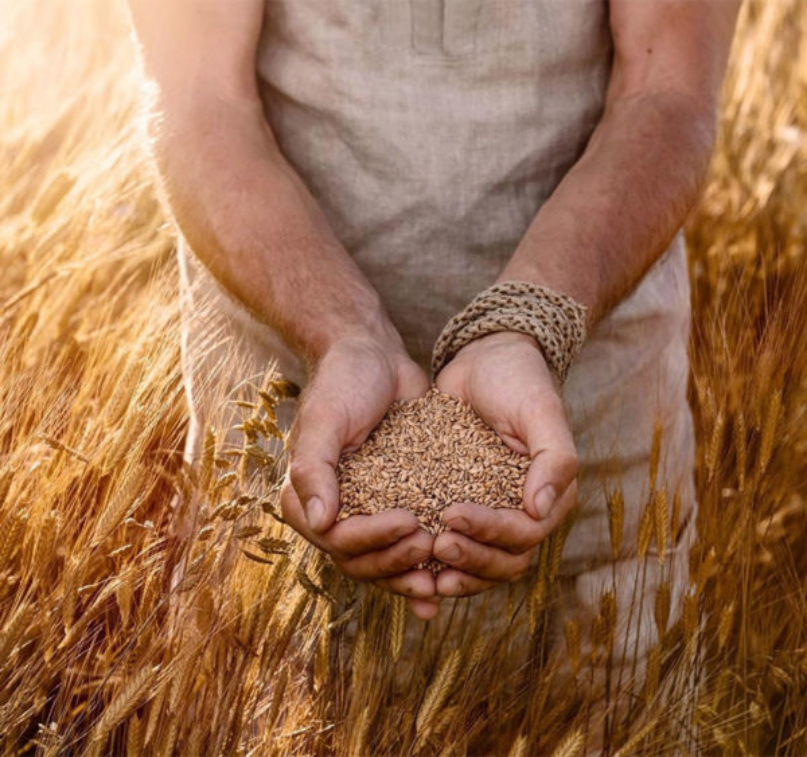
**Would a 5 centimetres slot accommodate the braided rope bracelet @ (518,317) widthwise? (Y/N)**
N.

